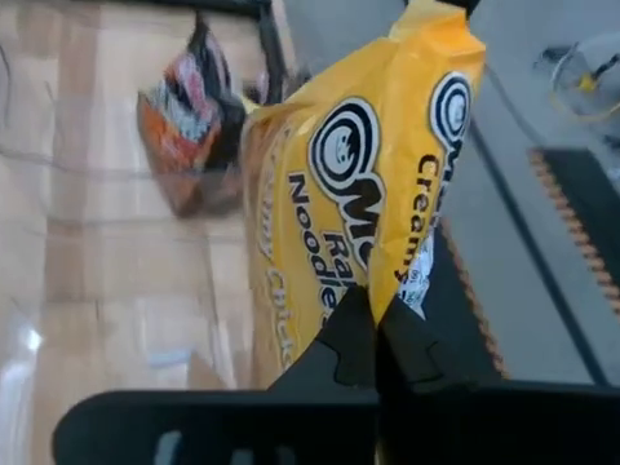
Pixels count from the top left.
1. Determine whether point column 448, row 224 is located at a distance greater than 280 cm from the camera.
nope
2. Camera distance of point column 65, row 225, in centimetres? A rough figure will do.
37 cm
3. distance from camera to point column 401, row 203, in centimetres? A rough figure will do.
9 cm
